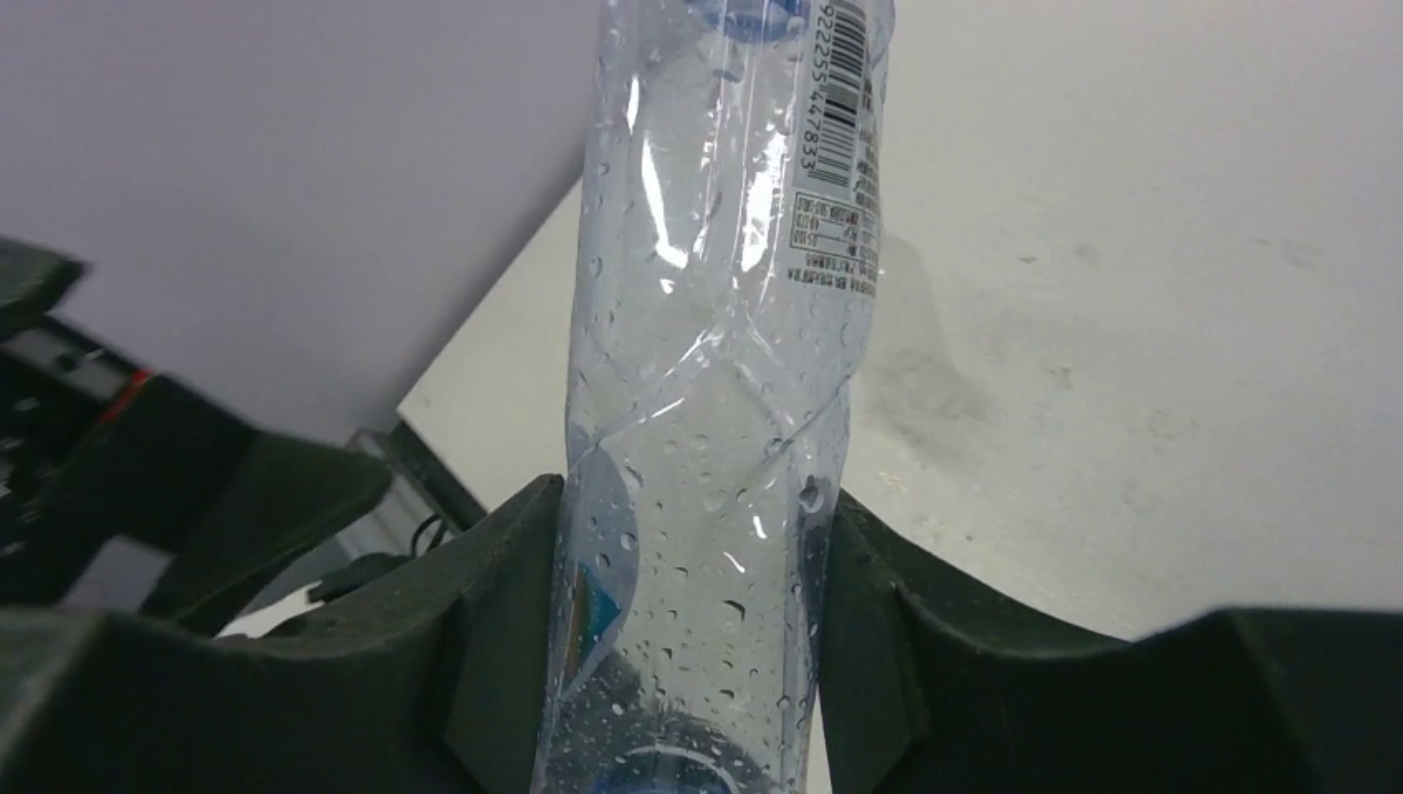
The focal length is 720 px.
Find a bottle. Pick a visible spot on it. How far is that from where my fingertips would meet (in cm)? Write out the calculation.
Where the fingertips would meet: pixel (681, 484), depth ≈ 14.9 cm
Bottle: pixel (733, 214), depth ≈ 10.8 cm
Ahead = object depth − fingertip depth = 10.8 − 14.9 = -4.1 cm
Right of the fingertips ≈ 0.9 cm
Down from the fingertips ≈ -4.5 cm
Total distance = √(ahead² + right² + down²) = √((-4.1)² + 0.9² + (-4.5)²) = 6.2 cm
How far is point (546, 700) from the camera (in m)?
0.116
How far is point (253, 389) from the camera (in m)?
0.644
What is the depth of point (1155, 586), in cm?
41.7
